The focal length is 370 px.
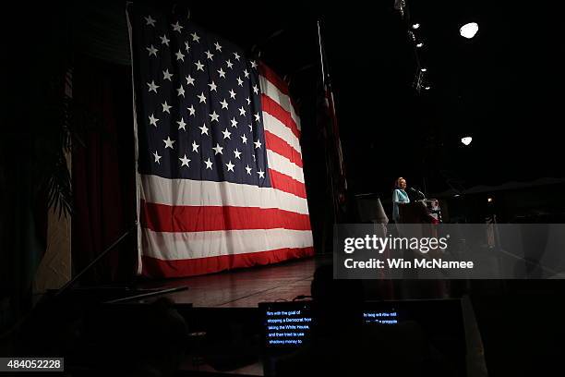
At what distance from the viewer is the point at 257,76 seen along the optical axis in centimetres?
586

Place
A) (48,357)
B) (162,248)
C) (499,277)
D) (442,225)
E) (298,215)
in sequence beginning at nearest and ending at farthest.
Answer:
1. (48,357)
2. (499,277)
3. (162,248)
4. (442,225)
5. (298,215)

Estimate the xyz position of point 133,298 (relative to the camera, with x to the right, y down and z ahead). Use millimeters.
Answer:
(-920, 681, 2301)

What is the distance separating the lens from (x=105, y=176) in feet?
12.1

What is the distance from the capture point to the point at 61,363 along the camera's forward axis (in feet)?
5.18

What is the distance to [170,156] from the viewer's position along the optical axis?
13.2ft

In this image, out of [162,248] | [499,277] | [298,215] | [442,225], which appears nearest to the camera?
[499,277]

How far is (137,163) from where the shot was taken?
12.0ft

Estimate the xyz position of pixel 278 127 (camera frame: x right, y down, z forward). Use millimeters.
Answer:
(-71, -1050, 6379)

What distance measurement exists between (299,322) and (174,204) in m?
2.65

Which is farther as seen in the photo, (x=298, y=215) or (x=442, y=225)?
(x=298, y=215)

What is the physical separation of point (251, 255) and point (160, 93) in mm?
2370

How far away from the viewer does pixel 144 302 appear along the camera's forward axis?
2.10 meters

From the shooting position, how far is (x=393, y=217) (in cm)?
484

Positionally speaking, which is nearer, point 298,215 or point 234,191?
point 234,191

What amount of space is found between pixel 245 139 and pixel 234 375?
4.02 metres

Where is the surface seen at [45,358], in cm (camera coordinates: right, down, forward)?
(-102, 73, 160)

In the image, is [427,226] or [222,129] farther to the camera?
[222,129]

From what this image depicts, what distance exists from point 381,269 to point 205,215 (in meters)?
2.08

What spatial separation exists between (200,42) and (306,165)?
4.23 meters

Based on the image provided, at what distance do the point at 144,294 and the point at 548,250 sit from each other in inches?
135

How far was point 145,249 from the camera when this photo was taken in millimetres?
3650

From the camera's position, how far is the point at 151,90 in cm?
389
